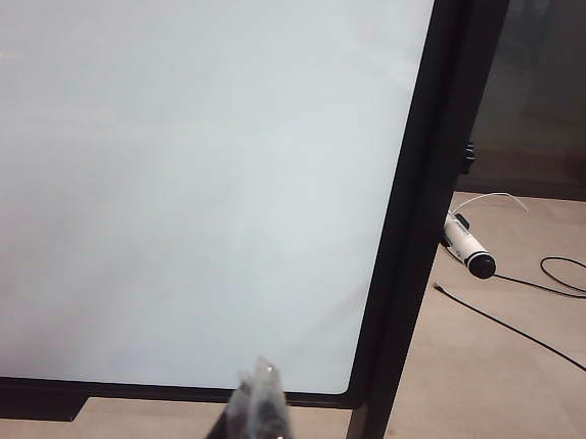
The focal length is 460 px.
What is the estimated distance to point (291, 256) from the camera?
1.090 ft

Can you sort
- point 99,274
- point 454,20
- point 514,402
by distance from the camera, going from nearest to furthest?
point 454,20 → point 99,274 → point 514,402

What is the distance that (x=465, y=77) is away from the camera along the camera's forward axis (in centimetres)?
25.9

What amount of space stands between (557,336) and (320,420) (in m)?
0.882

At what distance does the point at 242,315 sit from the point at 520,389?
4.032ft

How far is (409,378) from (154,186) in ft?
3.851

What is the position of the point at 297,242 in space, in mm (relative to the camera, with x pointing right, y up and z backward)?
(3, -16, -327)

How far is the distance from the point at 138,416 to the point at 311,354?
84.0cm

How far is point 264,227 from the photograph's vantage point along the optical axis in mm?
320

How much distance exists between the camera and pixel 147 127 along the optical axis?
28.5cm

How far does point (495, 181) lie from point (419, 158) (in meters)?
2.371

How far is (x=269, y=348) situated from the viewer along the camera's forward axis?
0.374m

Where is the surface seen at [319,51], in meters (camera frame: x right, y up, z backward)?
(0.015, 0.097, -0.265)

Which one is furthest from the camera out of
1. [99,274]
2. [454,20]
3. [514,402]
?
[514,402]

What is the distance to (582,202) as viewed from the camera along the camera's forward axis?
2.581 meters

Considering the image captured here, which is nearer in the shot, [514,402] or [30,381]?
[30,381]

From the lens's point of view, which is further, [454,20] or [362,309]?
[362,309]

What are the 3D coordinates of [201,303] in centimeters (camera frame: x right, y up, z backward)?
(-6.8, -6.3, -35.1)

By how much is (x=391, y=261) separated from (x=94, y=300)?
0.219 metres

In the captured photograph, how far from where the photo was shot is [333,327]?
1.197 feet

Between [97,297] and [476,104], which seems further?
[97,297]

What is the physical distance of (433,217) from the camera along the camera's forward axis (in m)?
0.304

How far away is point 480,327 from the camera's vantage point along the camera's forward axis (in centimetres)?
153.1
